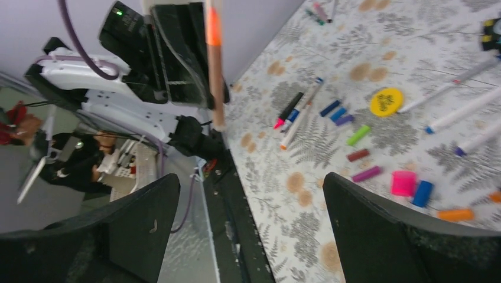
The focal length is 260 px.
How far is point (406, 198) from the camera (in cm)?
32.5
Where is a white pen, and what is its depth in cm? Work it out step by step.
Position in the image: (288, 138)
Edges: (281, 148), (310, 103)
Size in pixels = sqrt((310 - 281)**2 + (148 - 103)**2) = 54 px
Real size ~ 11.3 cm
Depth = focal length * real size / size in pixels = 260 * 11.3 / 54 = 54.4 cm
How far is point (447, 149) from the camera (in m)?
0.316
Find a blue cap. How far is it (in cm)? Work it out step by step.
Position in the image: (422, 196)
Edges: (418, 206), (427, 181)
Size in pixels = sqrt((427 - 418)**2 + (206 - 181)**2) = 27 px
Real size ~ 3.2 cm
Depth = focal length * real size / size in pixels = 260 * 3.2 / 27 = 30.8 cm
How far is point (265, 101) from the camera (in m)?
0.660
